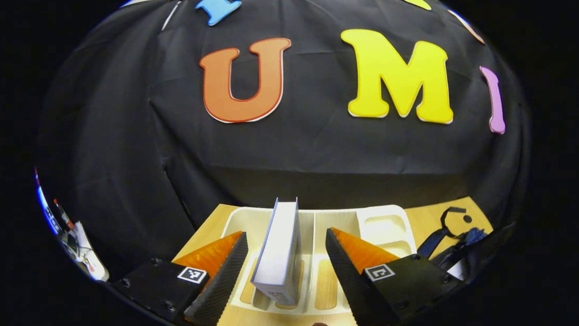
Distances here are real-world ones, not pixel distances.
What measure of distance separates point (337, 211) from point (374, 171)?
224mm

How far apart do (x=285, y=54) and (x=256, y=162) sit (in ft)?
1.170

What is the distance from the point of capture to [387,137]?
38.4 centimetres

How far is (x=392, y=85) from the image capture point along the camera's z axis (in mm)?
322

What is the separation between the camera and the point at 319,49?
0.327m

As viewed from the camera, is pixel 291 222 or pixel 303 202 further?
pixel 303 202

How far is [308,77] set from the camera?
1.196ft

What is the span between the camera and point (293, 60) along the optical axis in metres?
0.350

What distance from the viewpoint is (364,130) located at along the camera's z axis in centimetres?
39.3

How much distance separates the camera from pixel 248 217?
294 millimetres

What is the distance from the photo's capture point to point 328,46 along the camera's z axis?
0.318m

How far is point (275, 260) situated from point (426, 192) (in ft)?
1.871

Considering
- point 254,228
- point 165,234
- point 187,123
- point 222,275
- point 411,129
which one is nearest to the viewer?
point 222,275

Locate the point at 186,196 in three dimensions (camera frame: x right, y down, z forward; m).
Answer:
(-0.456, 0.172, 0.620)

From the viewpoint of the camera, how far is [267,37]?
0.332 meters

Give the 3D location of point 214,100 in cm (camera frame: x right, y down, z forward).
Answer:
(-22.2, -20.8, 42.4)

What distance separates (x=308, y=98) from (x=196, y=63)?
0.393 m

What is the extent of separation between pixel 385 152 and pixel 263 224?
0.367 m

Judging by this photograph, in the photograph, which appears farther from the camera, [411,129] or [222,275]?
[411,129]

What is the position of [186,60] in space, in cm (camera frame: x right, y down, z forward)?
(-35.3, -39.3, 37.3)

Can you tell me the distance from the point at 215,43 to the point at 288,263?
62.6 cm

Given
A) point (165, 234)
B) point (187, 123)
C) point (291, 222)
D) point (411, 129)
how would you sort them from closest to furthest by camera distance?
1. point (291, 222)
2. point (411, 129)
3. point (187, 123)
4. point (165, 234)
